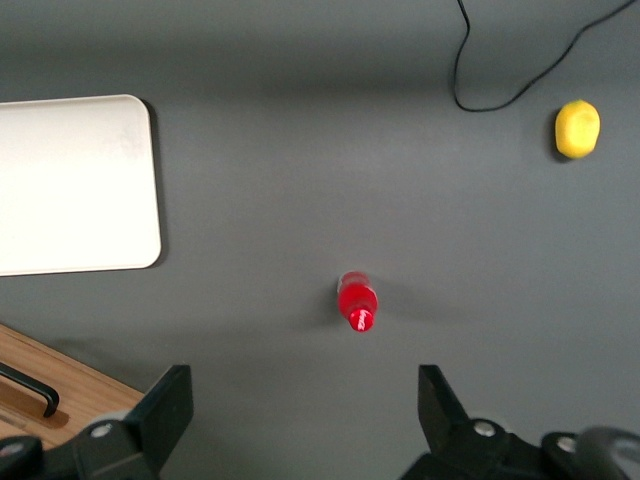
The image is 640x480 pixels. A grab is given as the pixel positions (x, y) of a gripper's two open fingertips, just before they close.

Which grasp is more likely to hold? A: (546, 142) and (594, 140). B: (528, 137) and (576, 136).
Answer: A

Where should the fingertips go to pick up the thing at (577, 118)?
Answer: [[571, 100], [572, 160]]

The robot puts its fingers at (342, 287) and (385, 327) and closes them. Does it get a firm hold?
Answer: Yes

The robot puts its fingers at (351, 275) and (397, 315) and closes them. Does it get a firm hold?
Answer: No

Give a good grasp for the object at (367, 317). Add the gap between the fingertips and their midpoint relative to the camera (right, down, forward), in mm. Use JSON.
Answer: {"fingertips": [[339, 331], [375, 288]], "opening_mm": 67, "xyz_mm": [38, 82, 456]}

